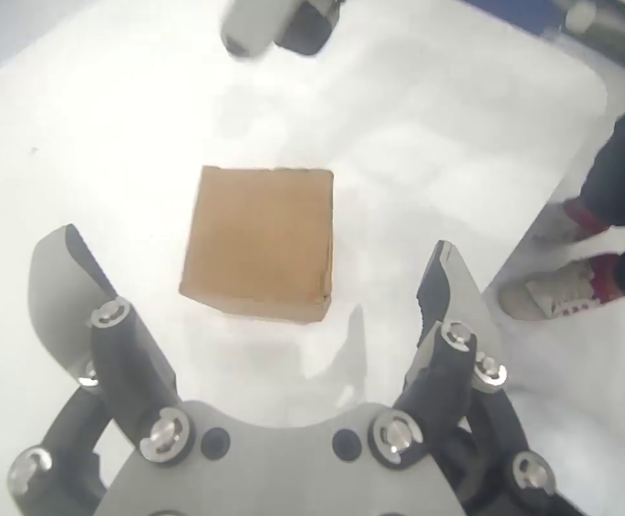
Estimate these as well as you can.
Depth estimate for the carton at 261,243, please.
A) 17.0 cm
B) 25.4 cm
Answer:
A)
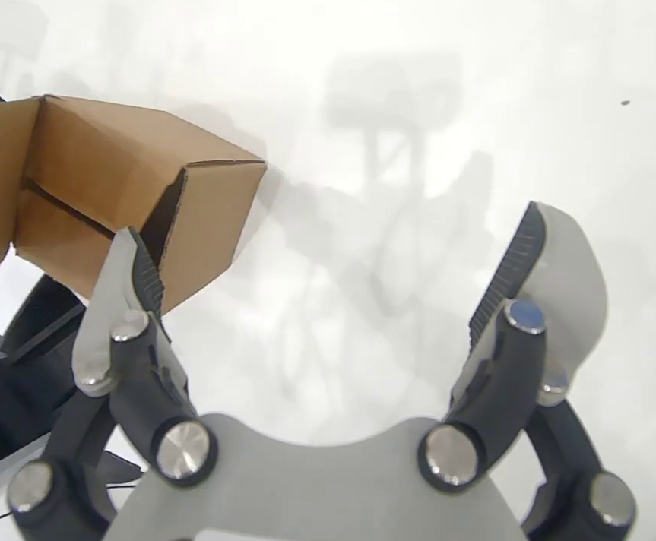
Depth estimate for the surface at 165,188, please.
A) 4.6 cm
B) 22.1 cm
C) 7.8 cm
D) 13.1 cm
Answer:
D)
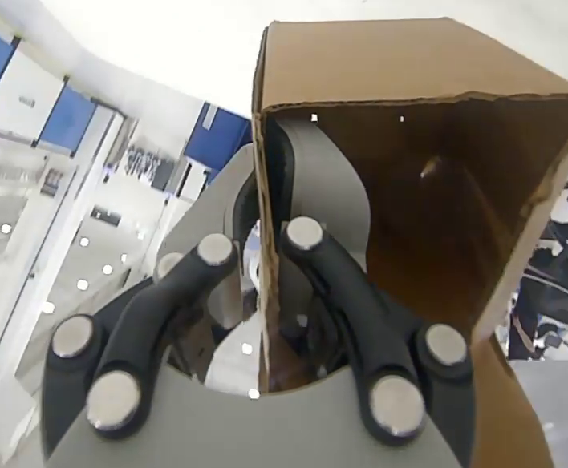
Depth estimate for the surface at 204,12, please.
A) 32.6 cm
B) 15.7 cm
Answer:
A)
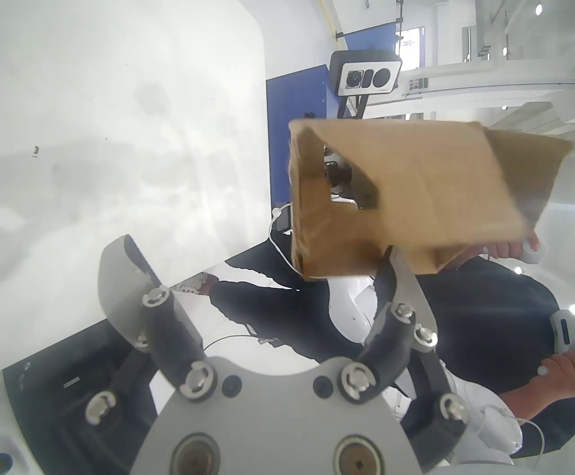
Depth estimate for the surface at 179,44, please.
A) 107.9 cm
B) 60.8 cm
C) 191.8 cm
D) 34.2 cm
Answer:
D)
